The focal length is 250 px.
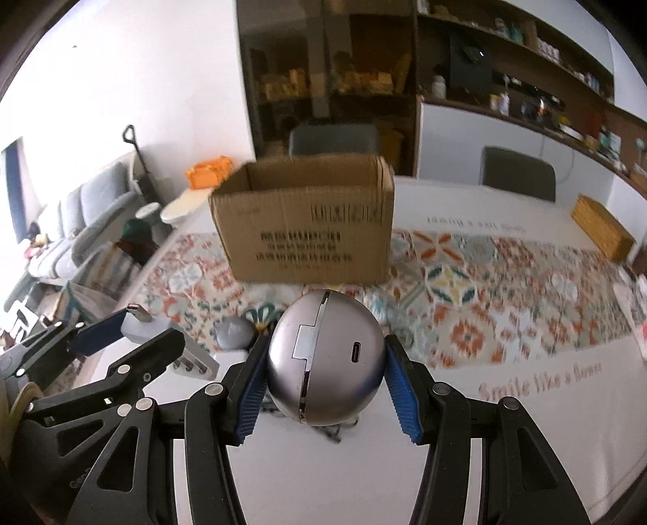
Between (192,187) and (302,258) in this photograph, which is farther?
(192,187)

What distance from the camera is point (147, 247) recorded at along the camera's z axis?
1.648 ft

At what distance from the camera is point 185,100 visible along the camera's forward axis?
1.200 meters

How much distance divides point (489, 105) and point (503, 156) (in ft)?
2.696

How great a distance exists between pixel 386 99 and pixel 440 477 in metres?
1.374

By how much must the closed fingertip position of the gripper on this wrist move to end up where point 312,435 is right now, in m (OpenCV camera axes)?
(-0.016, 0.121, 0.085)

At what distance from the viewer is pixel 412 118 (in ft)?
3.345

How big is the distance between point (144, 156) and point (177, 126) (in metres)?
0.470

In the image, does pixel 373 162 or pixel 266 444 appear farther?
pixel 373 162

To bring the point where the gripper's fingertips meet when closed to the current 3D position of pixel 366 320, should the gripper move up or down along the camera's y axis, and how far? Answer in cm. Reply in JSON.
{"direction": "up", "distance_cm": 1.8}

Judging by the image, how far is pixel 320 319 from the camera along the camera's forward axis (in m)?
0.102

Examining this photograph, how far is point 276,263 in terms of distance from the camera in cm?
34.1

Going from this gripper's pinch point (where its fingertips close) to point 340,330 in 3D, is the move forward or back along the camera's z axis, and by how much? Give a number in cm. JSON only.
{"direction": "back", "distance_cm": 3.0}

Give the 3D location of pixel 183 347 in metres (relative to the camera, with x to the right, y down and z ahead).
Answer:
(-0.081, 0.039, 0.120)

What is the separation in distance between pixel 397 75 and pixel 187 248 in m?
1.226

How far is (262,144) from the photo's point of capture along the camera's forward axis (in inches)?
46.55

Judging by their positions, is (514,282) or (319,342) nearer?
(319,342)

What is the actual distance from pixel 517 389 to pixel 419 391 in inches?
10.37

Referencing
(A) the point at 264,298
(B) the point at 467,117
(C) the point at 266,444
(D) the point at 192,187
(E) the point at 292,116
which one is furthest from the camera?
(D) the point at 192,187

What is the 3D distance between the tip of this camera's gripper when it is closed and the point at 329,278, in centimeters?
22.8

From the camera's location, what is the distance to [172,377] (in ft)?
0.857

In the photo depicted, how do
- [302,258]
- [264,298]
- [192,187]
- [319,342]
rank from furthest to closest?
[192,187], [264,298], [302,258], [319,342]

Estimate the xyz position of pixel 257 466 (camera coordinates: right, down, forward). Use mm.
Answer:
(-69, 187, 188)

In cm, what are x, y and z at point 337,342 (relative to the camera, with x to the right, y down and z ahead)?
(0.4, 2.5, 9.6)

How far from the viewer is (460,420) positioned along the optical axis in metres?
0.058

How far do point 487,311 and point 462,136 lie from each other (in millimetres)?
987

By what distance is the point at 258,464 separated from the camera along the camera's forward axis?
190mm
